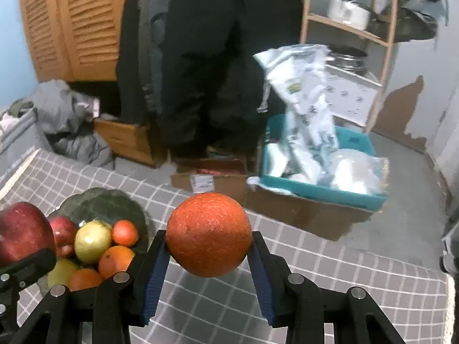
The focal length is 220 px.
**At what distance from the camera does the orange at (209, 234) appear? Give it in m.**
0.093

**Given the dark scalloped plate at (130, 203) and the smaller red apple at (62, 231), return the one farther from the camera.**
dark scalloped plate

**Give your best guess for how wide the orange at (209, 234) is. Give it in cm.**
4.1

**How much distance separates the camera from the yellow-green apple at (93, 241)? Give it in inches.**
11.8

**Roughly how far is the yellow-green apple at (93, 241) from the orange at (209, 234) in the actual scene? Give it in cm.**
28.4

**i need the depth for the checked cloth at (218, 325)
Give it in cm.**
25.8

